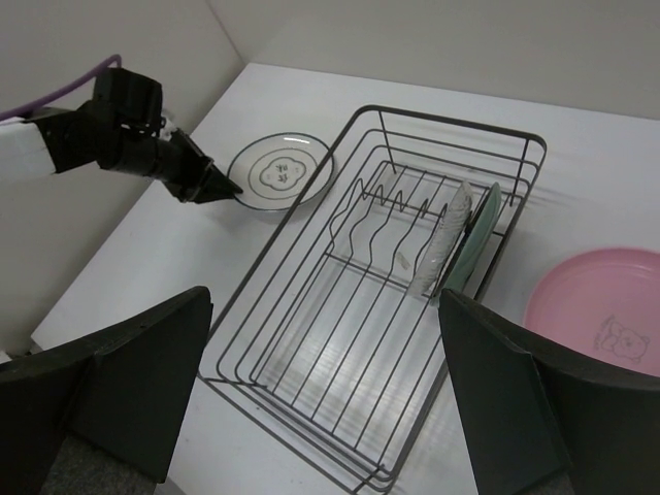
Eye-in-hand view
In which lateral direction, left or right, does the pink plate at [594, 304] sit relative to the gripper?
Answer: right
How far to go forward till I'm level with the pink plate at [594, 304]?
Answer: 152 mm
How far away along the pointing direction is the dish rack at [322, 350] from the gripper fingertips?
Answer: 147 mm
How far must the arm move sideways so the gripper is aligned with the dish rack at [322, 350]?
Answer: left by 17 mm
